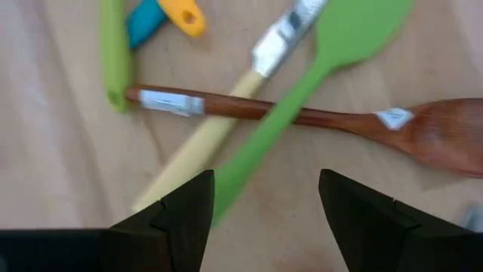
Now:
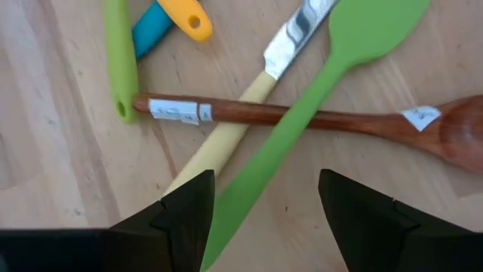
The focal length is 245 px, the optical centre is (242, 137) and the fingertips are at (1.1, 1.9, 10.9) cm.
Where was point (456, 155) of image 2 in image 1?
[422, 153]
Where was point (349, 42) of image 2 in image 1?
[334, 45]
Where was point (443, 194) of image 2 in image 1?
[410, 187]
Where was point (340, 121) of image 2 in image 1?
[321, 118]
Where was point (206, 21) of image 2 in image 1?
[200, 17]
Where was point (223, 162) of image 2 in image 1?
[212, 153]
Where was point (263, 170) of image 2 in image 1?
[250, 162]
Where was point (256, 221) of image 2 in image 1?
[240, 208]
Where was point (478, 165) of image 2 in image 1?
[441, 162]
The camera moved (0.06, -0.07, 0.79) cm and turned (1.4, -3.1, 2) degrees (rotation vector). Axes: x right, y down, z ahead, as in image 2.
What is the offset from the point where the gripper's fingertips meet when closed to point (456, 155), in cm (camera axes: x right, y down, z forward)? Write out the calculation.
In image 1: (422, 153)
Lens distortion: small
With the camera's turn undone = (422, 153) rotated by (-1.4, 3.1, -2) degrees = (444, 153)
Shift in x = 444 − 456 = -12 px
Pixels from centre = 444 − 242 = 202 px
Depth = (focal length × move right − pixels from centre × move ahead) ÷ shift = (245 × 0.06 − 202 × 0.79) ÷ (-12) = (14.7 − 159.58) ÷ (-12) = -144.88 ÷ (-12) = 12.1 cm
Right of the camera = (x − centre x) × depth ÷ focal length = (456 − 242) × 12.1 ÷ 245 = 10.6 cm
Down from the camera = (y − centre y) × depth ÷ focal length = (155 − 137) × 12.1 ÷ 245 = 0.9 cm
From the fingertips = (right, down, depth) − fingertips = (10.6, 0.9, 12.1) − (1.1, 1.9, 10.9) = (9.5, -1.0, 1.2) cm
If I closed now, would that point be between the fingertips? no
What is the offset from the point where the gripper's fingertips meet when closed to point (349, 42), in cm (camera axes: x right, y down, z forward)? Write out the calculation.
In image 1: (334, 45)
Lens distortion: small
With the camera's turn undone = (334, 45) rotated by (-1.4, 3.1, -2) degrees = (345, 46)
Shift in x = 345 − 349 = -4 px, too small to triangulate
Depth by eye ≈ 12.5 cm
Right of the camera = (x − centre x) × depth ÷ focal length = (349 − 242) × 12.5 ÷ 245 = 5.5 cm
Down from the camera = (y − centre y) × depth ÷ focal length = (42 − 137) × 12.5 ÷ 245 = -4.8 cm
From the fingertips = (right, down, depth) − fingertips = (5.5, -4.8, 12.5) − (1.1, 1.9, 10.9) = (4.4, -6.7, 1.6) cm
If I closed now, would that point be between the fingertips? no
